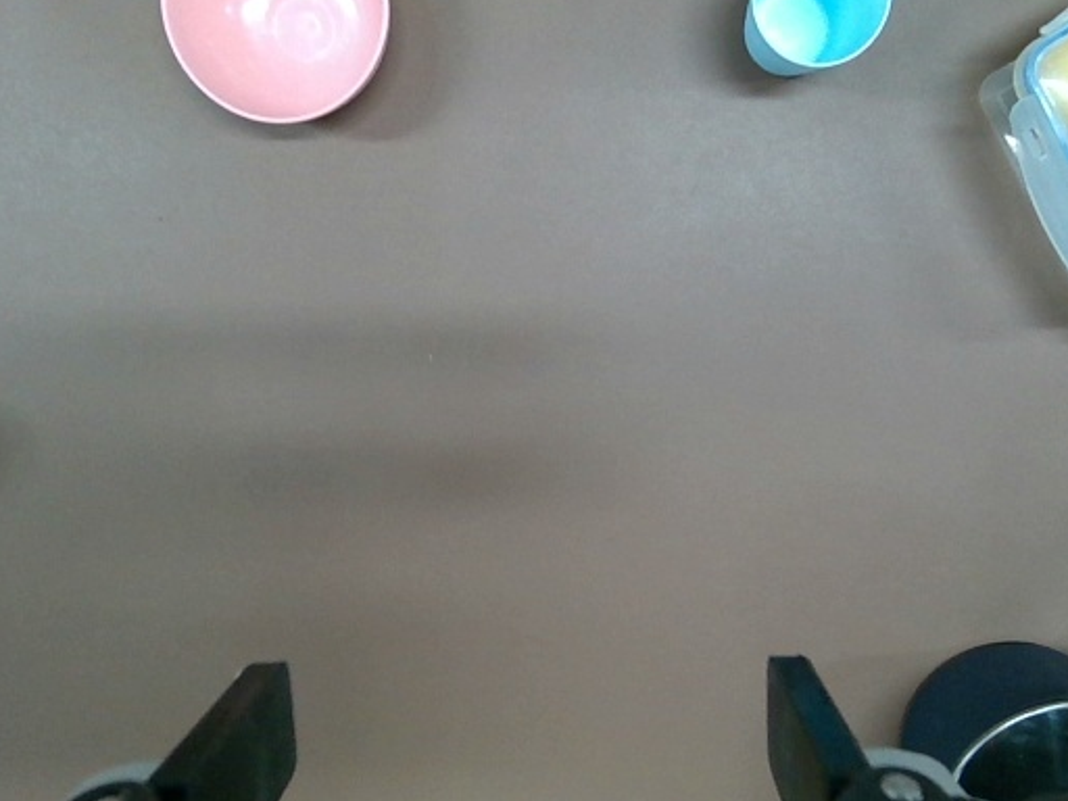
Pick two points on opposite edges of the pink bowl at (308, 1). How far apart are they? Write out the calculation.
True size ≈ 13.4 cm
Opposite edges: (161, 1), (389, 1)
Size in the image = 389 - 161 = 228 px
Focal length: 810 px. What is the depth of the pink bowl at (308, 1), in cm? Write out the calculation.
Depth = focal length · true size / size in the image = 810 · 13.4 / 228 = 47.6 cm
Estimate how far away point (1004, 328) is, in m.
0.545
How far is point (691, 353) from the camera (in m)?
0.551
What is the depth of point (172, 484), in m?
0.572
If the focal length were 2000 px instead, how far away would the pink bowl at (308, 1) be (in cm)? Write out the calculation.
Depth = focal length · true size / size in the image = 2000 · 13.4 / 228 = 117.5 cm
